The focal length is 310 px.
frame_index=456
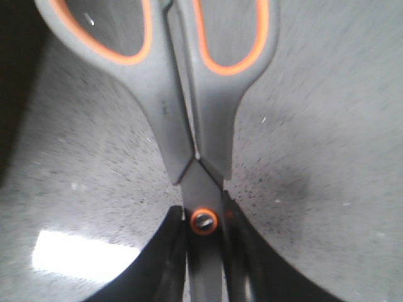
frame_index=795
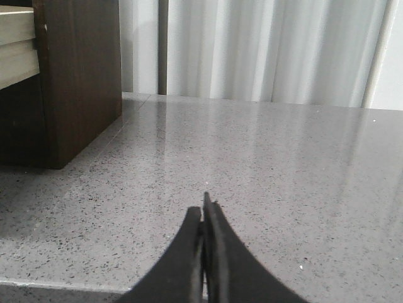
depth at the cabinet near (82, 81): 0.412 m
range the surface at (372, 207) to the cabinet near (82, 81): 0.382 m
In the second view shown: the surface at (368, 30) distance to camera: 0.737 m
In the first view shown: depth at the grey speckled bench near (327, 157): 0.332 m
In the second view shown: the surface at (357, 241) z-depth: 0.285 m
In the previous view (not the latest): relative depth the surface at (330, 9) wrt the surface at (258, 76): 0.251 m
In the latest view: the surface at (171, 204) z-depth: 0.321 m
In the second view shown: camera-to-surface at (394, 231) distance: 0.303 m
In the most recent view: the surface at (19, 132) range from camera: 0.358 m
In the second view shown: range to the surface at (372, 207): 0.346 m
